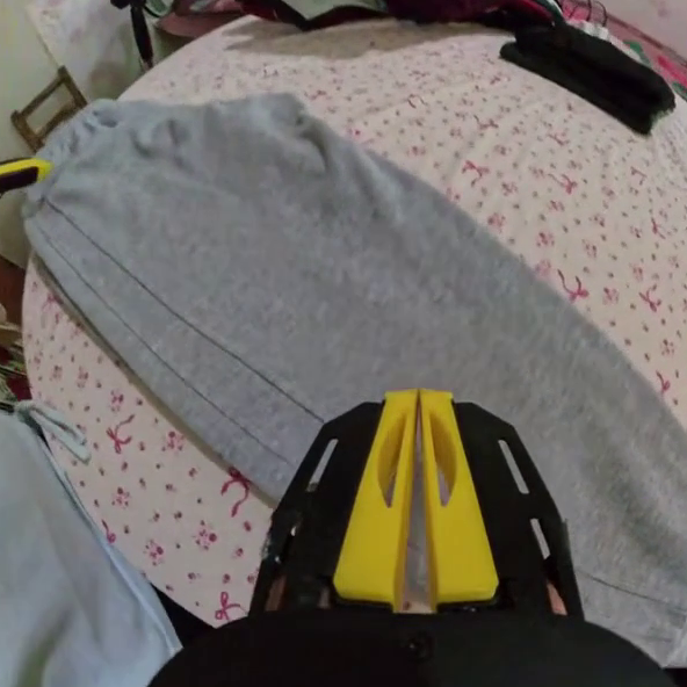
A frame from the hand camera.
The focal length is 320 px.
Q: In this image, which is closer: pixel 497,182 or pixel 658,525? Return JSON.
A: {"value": "pixel 658,525"}
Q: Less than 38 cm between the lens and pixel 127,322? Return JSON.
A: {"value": true}
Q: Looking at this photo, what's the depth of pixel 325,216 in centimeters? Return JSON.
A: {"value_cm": 28.4}
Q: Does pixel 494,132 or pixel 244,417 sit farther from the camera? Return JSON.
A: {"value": "pixel 494,132"}
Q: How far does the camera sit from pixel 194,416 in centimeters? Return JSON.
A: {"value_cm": 24.5}
